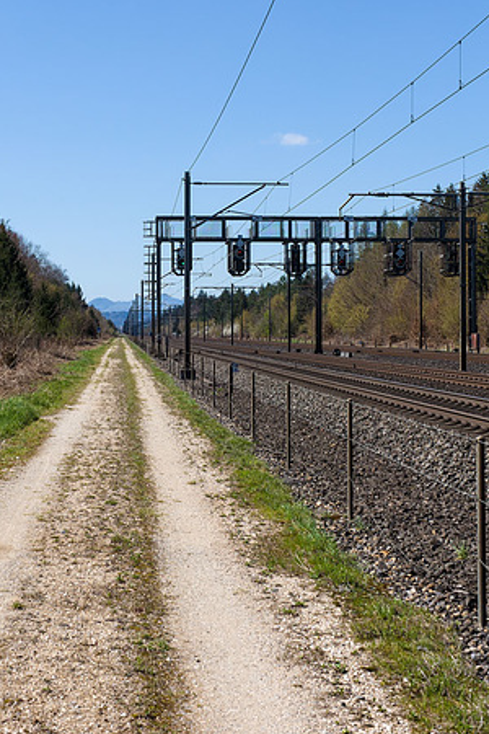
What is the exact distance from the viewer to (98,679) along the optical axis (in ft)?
18.8

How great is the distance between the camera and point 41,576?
812 cm

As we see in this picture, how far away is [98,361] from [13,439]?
1664 inches

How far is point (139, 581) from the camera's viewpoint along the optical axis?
8013 mm

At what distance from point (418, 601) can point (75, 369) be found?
4048 centimetres

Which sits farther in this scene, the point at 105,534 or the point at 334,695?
the point at 105,534

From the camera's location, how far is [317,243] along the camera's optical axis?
160ft

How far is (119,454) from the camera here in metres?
16.1

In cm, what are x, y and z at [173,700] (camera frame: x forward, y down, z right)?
(541, 213, -46)

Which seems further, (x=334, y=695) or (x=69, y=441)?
(x=69, y=441)

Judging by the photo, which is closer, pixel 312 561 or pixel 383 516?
pixel 312 561

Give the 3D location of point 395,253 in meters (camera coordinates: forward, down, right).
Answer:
(41.31, -5.65, 7.49)

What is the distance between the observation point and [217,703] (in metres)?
5.37

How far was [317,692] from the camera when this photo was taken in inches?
221

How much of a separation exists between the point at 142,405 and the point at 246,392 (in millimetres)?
4768

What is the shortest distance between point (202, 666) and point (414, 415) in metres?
12.2

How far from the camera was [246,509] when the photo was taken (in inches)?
448

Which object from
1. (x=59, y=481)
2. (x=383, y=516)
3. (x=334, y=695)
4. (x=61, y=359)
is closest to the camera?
(x=334, y=695)

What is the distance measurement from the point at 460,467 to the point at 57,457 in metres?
7.29

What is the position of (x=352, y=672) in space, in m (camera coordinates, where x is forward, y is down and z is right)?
(5.94, 2.13, 0.75)

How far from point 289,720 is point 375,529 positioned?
5.05m

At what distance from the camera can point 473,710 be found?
208 inches

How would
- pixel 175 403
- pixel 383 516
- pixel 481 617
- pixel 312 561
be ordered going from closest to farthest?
pixel 481 617 < pixel 312 561 < pixel 383 516 < pixel 175 403
